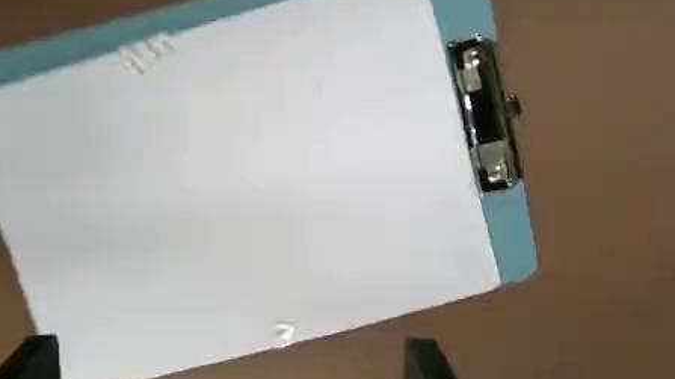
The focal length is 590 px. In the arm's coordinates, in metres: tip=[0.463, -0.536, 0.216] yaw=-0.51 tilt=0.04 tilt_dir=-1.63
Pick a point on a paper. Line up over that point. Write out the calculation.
Paper: pixel (245, 184)
Where the gripper would land: (253, 181)
Gap right in the picture ≈ -0.005 m
Gap up in the picture ≈ -0.003 m
Picture right, in the arm's axes = (cos(yaw), sin(yaw)) = (cos(-0.51), sin(-0.51)) = (0.873, -0.488)
Picture up, in the arm's axes = (-sin(yaw), cos(yaw)) = (0.488, 0.873)
Move = gap right × picture right + gap up × picture up = -0.005 × (0.873, -0.488) + (-0.003) × (0.488, 0.873) = (-0.006, 0.000) m
Target = tip + move = (0.463, -0.536) + (-0.006, 0.000) = (0.457, -0.536) m
Distance to move = √((-0.006)² + 0.000²) = 0.006 m
Already lined up (within 0.02 m)? 0.006 < 0.02, so yes
